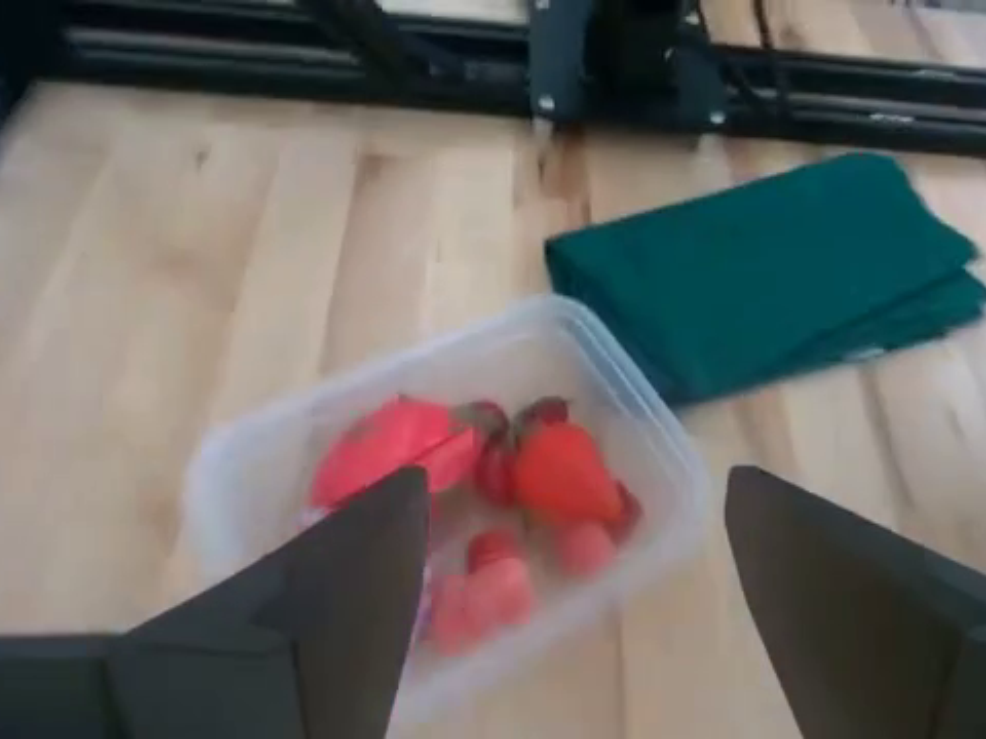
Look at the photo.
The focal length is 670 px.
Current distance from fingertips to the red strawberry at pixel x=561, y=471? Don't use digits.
one hundred fifty-one millimetres
